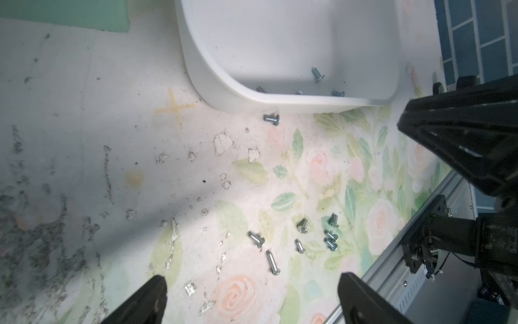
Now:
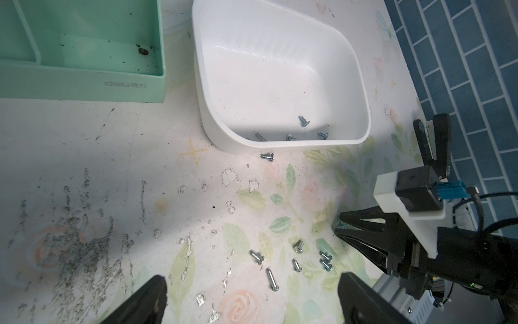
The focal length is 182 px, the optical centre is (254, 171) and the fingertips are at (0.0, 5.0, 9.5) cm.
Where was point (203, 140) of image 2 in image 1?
[188, 93]
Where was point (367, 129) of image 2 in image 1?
[396, 87]
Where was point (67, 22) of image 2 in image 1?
out of view
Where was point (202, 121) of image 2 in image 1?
[186, 65]
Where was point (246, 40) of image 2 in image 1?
out of view
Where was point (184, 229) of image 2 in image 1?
[166, 209]
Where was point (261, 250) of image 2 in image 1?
[261, 230]
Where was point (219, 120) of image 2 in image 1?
[213, 63]
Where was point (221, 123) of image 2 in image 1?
[216, 68]
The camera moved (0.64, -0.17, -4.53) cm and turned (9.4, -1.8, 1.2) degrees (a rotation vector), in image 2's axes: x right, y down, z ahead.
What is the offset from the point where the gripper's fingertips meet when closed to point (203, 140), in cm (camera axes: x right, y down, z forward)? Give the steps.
In image 1: (188, 93)
Lens distortion: small, but non-square pixels can throw off triangulation
Depth ≈ 21.8 cm
Right of the camera ≈ -6.1 cm
Down from the camera ≈ -3.5 cm
Offset = (right, down, depth) - fingertips = (-6.1, -3.5, 21.8) - (0.0, 5.0, 9.5) = (-6.1, -8.5, 12.3) cm
Between the fingers? no
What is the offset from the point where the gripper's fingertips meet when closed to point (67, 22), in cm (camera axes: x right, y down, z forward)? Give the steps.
In image 1: out of view, so can't triangulate
Depth ≈ 16.3 cm
Right of the camera ≈ -16.6 cm
Down from the camera ≈ -12.6 cm
Offset = (right, down, depth) - fingertips = (-16.6, -12.6, 16.3) - (0.0, 5.0, 9.5) = (-16.6, -17.6, 6.8) cm
Between the fingers? no
